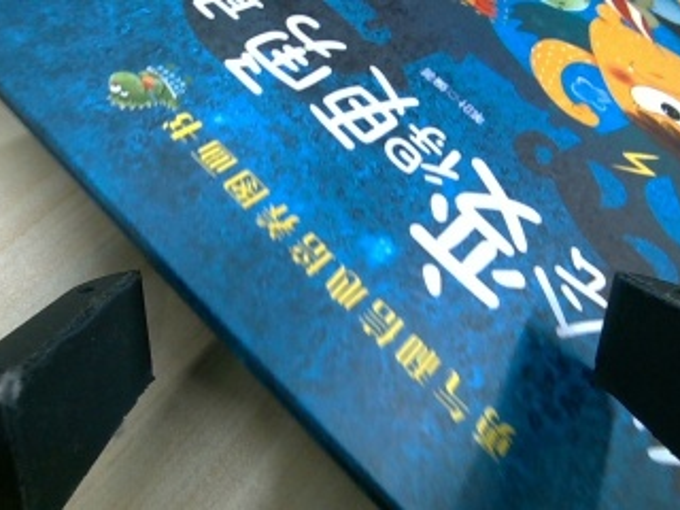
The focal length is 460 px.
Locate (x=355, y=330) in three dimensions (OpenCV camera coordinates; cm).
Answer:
(0.3, 1.4, 8.3)

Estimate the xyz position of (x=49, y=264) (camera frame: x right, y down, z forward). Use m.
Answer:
(-0.074, 0.002, 0.115)

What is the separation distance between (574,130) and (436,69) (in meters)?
0.05

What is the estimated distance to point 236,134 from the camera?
3.81 inches

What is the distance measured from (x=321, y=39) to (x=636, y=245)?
9.9 centimetres

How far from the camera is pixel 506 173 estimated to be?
11.7 cm

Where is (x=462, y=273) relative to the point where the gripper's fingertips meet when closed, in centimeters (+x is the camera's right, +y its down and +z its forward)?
(1.8, -0.4, -1.8)

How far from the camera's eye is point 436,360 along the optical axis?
0.279 ft

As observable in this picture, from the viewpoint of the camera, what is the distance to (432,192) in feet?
0.34

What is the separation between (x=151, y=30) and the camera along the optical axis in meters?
0.10

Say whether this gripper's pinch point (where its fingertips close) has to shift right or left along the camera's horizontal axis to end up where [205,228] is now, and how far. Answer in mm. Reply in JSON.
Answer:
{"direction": "left", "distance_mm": 32}

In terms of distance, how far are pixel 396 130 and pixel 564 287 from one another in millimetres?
53

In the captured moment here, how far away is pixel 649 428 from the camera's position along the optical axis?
0.265 feet

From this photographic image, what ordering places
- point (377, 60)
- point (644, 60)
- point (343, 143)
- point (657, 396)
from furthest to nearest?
point (644, 60) > point (377, 60) > point (343, 143) > point (657, 396)

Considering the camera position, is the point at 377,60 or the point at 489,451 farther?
the point at 377,60

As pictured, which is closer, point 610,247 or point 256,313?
point 256,313

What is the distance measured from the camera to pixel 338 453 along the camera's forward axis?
7.4 cm

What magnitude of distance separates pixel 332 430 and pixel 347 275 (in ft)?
0.09

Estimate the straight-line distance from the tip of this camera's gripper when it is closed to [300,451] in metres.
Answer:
0.04

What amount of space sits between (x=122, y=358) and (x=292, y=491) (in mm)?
59

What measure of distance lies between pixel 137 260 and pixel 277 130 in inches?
2.15

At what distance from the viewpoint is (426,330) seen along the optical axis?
87mm

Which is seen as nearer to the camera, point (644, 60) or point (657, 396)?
point (657, 396)

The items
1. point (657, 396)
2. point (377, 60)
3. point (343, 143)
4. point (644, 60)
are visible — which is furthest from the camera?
point (644, 60)

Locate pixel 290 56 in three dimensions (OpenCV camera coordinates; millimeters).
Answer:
(-13, -50, 116)

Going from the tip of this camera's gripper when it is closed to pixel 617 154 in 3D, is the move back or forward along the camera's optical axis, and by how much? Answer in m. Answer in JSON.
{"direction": "forward", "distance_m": 0.029}

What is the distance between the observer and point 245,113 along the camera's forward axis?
10.0cm
